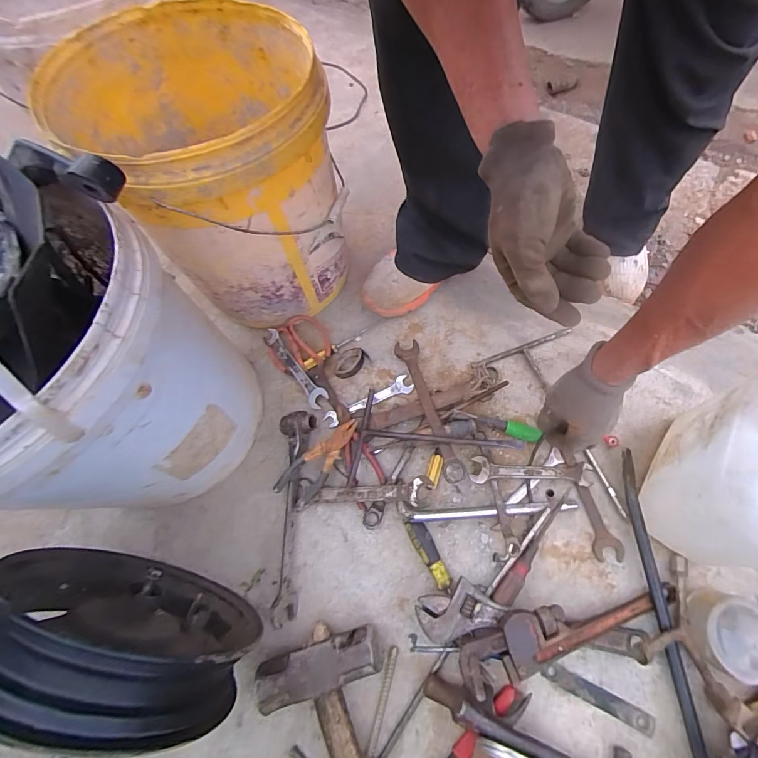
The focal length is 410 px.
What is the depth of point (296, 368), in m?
0.673
